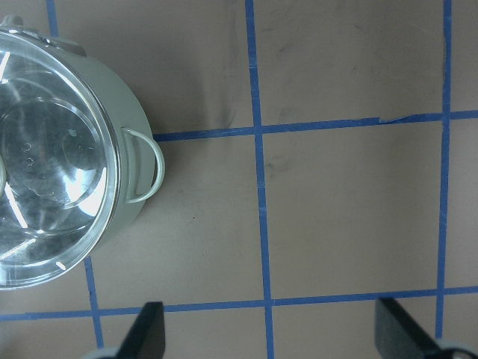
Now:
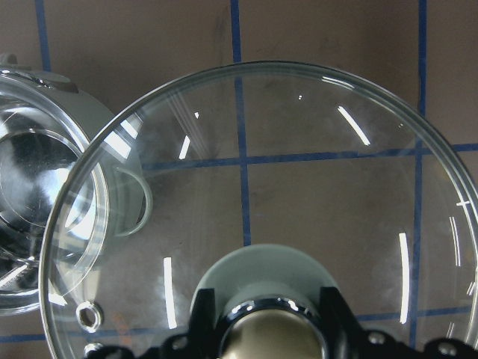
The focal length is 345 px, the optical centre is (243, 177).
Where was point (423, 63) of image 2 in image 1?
[449, 22]
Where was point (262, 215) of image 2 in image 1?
[278, 186]
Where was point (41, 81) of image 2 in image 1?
[48, 40]
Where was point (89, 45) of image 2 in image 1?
[97, 12]
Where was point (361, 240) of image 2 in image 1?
[383, 212]
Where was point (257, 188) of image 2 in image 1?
[272, 159]
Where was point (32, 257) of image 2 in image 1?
[41, 230]
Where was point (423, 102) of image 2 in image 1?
[448, 64]
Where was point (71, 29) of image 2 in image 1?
out of view
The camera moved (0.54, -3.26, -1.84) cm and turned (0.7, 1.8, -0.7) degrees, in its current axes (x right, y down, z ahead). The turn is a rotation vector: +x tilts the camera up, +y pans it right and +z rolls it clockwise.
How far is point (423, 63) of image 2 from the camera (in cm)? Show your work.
In image 1: (449, 22)
Lens distortion: small
Without the rotation = (449, 22) rotated by (-0.7, -1.8, 0.7) degrees = (435, 32)
Parallax in y = 32 - 63 = -31 px
Pixels from centre = 32 - 177 = -145 px
Depth = (focal length * move down - pixels from centre * move ahead) / parallax = (345 * (-3.26) - (-145) * (-1.84)) / (-31) = (-1124.7 - 266.8) / (-31) = -1391.5 / (-31) = 44.9 cm
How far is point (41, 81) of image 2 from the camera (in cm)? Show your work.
In image 1: (48, 40)
Lens distortion: small
Without the rotation = (48, 40) rotated by (-0.7, -1.8, 0.7) degrees = (36, 40)
Parallax in y = 40 - 81 = -41 px
Pixels from centre = 40 - 177 = -137 px
Depth = (focal length * move down - pixels from centre * move ahead) / parallax = (345 * (-3.26) - (-137) * (-1.84)) / (-41) = (-1124.7 - 252.08) / (-41) = -1376.78 / (-41) = 33.6 cm
